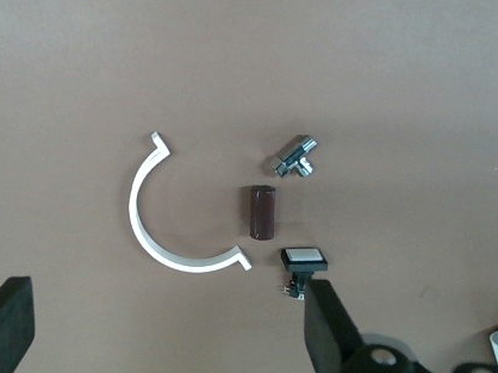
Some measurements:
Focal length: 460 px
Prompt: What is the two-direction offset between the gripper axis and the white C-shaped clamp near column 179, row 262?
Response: Left 0.5 inches / down 5.2 inches.

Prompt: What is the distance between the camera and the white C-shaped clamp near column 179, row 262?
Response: 22.1 inches.

